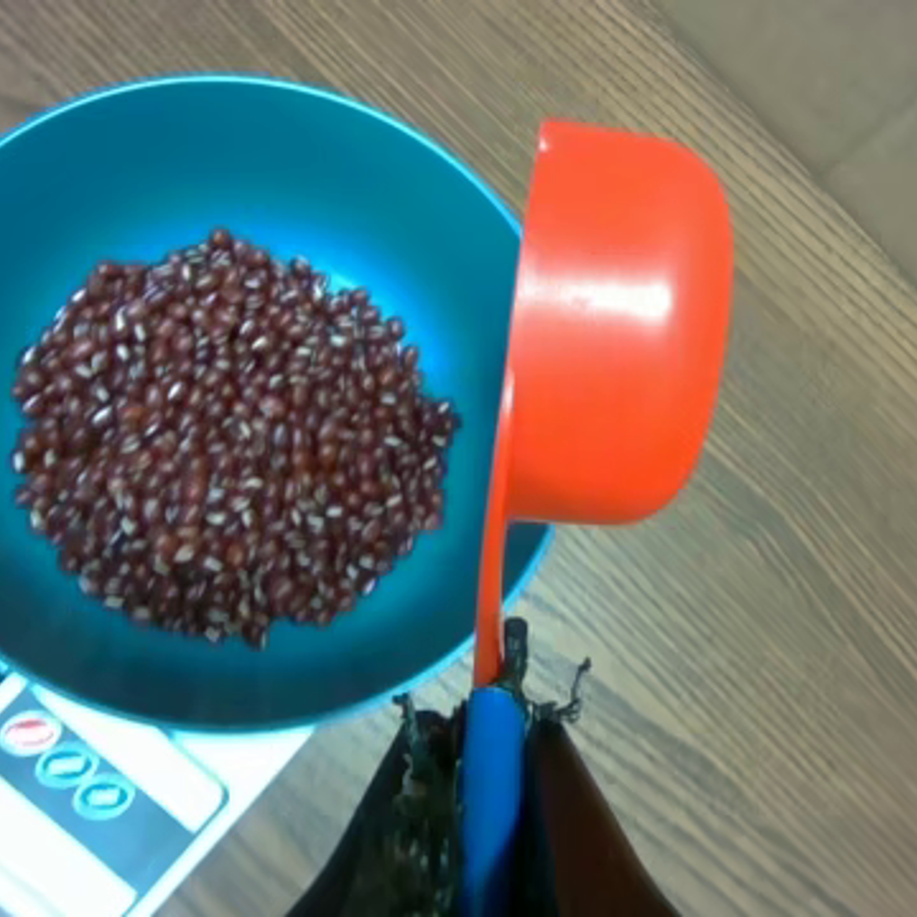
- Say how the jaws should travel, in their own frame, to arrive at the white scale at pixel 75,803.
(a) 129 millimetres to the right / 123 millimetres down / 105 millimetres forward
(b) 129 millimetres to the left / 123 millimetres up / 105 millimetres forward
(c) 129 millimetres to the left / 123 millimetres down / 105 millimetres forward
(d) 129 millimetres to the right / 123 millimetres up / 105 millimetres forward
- c
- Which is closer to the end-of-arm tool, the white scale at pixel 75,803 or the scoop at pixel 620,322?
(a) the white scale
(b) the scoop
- b
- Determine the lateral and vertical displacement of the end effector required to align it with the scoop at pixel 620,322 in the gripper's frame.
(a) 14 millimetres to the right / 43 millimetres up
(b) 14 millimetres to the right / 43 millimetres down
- a
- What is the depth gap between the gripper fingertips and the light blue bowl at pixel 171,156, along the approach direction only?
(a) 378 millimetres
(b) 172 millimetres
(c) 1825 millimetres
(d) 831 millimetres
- b
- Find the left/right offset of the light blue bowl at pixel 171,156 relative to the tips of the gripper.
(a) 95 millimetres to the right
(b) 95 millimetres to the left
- b
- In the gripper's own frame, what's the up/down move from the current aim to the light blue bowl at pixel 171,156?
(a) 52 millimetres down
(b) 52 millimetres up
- b
